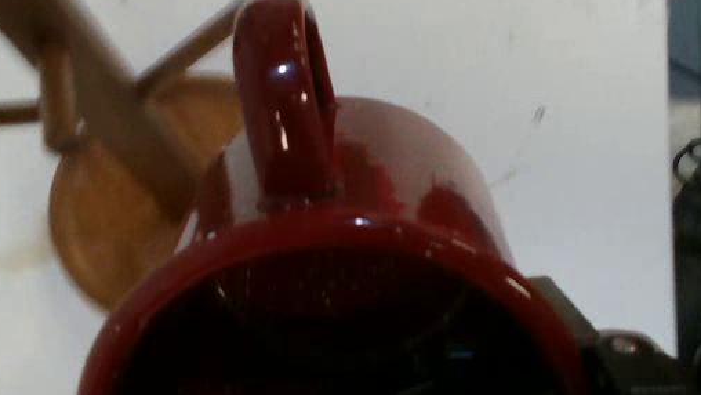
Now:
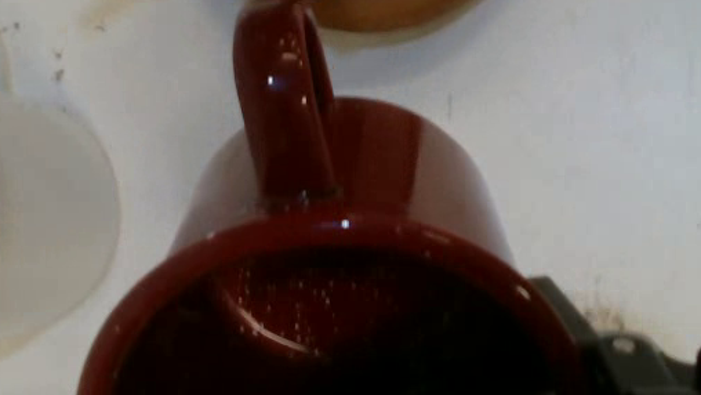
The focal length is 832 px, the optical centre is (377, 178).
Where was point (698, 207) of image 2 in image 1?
out of view
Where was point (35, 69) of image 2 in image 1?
out of view
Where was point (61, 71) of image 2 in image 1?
out of view
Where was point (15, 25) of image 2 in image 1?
out of view
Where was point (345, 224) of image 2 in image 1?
moved
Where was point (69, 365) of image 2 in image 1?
out of view
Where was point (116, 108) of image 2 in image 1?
out of view
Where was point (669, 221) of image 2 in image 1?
out of view
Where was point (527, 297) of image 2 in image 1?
on the gripper
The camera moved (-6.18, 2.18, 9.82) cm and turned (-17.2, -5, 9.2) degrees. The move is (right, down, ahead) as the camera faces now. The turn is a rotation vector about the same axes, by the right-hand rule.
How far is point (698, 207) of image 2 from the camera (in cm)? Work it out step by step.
Same point in image 1: out of view, so can't triangulate
Estimated depth ≈ 32.2 cm
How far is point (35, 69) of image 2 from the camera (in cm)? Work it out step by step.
Same point in image 1: out of view, so can't triangulate
Estimated depth ≈ 37.7 cm
